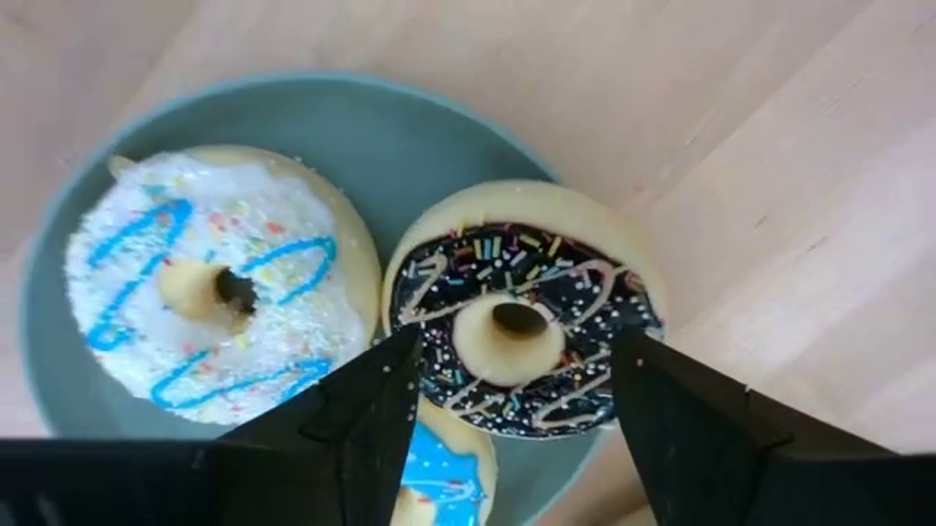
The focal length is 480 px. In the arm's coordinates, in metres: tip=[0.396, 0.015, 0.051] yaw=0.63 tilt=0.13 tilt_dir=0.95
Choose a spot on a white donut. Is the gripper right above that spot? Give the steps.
White donut: at (220, 285)
Going straight down, the gripper lands at: (502, 318)
Error right in the image ~ -0.077 m
Error up in the image ~ 0.007 m
Image right, in the arm's axes = (cos(yaw), sin(yaw)) = (cos(0.63), sin(0.63)) = (0.808, 0.589)
Image up, in the arm's axes = (-sin(yaw), cos(yaw)) = (-0.589, 0.808)
Move = error right * image right + error up * image up = -0.077 * (0.808, 0.589) + 0.007 * (-0.589, 0.808) = (-0.066, -0.040) m
Goal = tip + move = (0.396, 0.015) + (-0.066, -0.040) = (0.330, -0.025) m
Length of the move = sqrt((-0.066)**2 + (-0.040)**2) = 0.077 m
Lined up (within 0.02 m)? 0.077 >= 0.02, so no
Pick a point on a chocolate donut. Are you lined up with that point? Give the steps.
Chocolate donut: at (515, 329)
Going straight down, the gripper lands at: (502, 318)
Error right in the image ~ 0.004 m
Error up in the image ~ -0.004 m
Image right, in the arm's axes = (cos(yaw), sin(yaw)) = (cos(0.63), sin(0.63)) = (0.808, 0.589)
Image up, in the arm's axes = (-sin(yaw), cos(yaw)) = (-0.589, 0.808)
Move = error right * image right + error up * image up = 0.004 * (0.808, 0.589) + (-0.004) * (-0.589, 0.808) = (0.006, -0.001) m
Goal = tip + move = (0.396, 0.015) + (0.006, -0.001) = (0.402, 0.014) m
Length of the move = sqrt(0.006**2 + (-0.001)**2) = 0.006 m
Lined up (within 0.02 m)? 0.006 < 0.02, so yes
